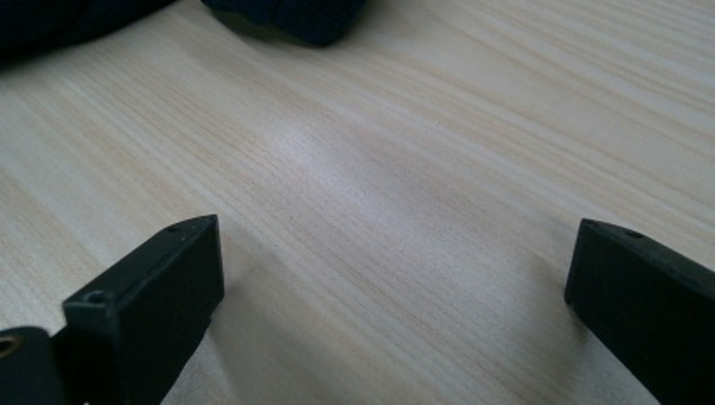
**Question:** What's the camera depth reading for the pale wooden table at column 380, row 159?
[1] 0.120 m [2] 0.254 m
**Answer:** [1] 0.120 m

**Question:** Estimate how far from the lens the spot at column 505, row 360 is.
[1] 0.038 m [2] 0.093 m [3] 0.060 m
**Answer:** [2] 0.093 m

**Question:** How far does the spot at column 626, row 232 lie from the point of view of this shot?
[1] 0.075 m [2] 0.281 m [3] 0.145 m [4] 0.039 m
**Answer:** [1] 0.075 m

**Question:** What depth would a depth sensor at the camera report for the spot at column 41, row 226?
[1] 0.168 m [2] 0.110 m
**Answer:** [2] 0.110 m

**Question:** camera to the spot at column 344, row 284 distance pls
[1] 0.102 m [2] 0.054 m [3] 0.028 m
**Answer:** [1] 0.102 m

**Question:** For the log: distance between the pale wooden table at column 380, row 159 and the spot at column 559, row 54?
[1] 0.085 m [2] 0.141 m
**Answer:** [1] 0.085 m

